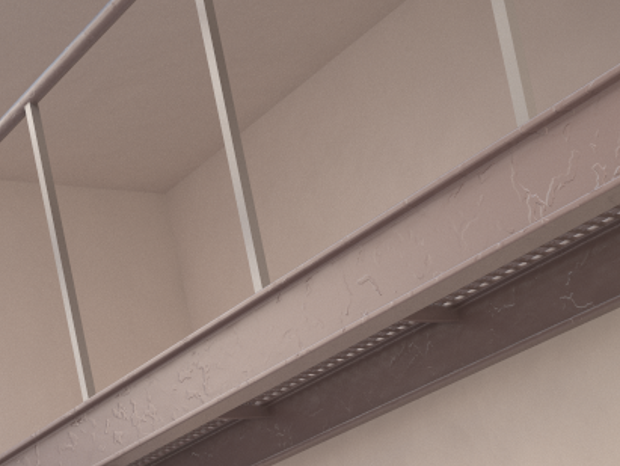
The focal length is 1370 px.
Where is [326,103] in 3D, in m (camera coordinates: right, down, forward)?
(0.07, -0.59, 7.25)

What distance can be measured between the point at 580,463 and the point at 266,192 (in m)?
4.11

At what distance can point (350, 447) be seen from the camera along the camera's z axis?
14.1ft

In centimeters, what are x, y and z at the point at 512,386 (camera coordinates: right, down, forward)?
(55, 41, 383)

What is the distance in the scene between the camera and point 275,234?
7.48 metres

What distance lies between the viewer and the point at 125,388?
13.1ft

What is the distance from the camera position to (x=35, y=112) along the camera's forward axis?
4.43m

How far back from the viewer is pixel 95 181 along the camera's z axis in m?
7.86

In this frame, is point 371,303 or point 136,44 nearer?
point 371,303

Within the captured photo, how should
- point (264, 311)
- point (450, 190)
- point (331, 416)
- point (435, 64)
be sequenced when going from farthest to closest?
point (435, 64)
point (331, 416)
point (264, 311)
point (450, 190)

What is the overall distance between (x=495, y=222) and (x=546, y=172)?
0.15 m

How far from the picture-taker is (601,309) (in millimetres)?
3583

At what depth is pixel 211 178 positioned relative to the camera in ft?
26.0

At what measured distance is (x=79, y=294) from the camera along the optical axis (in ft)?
24.9

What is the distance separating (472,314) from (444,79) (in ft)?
9.38

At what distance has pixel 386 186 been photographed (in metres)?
6.88

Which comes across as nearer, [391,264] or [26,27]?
[391,264]

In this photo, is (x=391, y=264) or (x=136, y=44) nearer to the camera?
(x=391, y=264)

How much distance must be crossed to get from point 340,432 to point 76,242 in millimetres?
3714

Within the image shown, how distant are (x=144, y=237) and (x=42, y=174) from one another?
3.66 meters

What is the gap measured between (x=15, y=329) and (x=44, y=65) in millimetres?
1375

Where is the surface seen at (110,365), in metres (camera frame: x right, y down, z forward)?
(-1.07, 0.67, 7.52)

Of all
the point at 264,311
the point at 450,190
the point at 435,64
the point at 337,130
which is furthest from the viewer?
the point at 337,130
